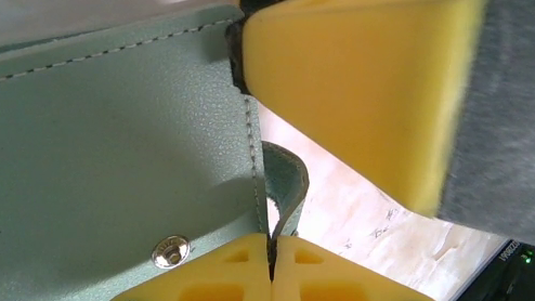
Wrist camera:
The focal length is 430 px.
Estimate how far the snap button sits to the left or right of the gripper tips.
2.5cm left.
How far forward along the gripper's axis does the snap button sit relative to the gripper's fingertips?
About 0.9cm.
